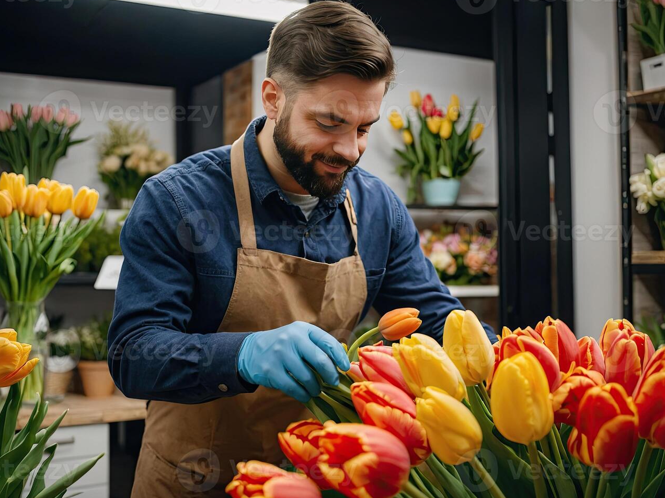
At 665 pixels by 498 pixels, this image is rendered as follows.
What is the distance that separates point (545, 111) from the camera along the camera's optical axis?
2.43 meters

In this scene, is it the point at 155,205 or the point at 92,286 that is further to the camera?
the point at 92,286

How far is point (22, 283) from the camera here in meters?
1.85

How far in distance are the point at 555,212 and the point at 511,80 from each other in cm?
52

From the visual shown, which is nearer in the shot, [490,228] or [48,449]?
[48,449]

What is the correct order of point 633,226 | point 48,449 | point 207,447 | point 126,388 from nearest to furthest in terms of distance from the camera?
point 48,449
point 126,388
point 207,447
point 633,226

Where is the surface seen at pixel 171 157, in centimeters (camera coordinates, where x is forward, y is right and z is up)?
(275, -67, 38)

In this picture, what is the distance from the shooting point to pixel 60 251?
183 cm

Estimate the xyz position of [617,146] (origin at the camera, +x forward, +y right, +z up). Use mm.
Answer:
(2348, 1017, 366)

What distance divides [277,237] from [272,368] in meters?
0.56

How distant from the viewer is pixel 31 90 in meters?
2.53

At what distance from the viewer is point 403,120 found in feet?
9.00

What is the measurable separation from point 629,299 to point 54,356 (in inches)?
72.6

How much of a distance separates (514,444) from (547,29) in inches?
88.3

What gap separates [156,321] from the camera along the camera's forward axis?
1.07 meters

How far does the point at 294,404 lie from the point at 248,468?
0.80 metres

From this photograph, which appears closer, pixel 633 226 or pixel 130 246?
pixel 130 246

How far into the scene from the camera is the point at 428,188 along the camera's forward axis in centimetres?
266

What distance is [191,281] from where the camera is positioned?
1188mm

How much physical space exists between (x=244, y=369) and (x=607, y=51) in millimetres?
2053

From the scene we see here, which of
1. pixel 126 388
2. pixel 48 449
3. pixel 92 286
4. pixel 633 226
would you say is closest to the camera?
pixel 48 449

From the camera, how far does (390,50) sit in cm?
120

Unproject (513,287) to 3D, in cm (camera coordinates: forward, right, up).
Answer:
(246, 68, -15)
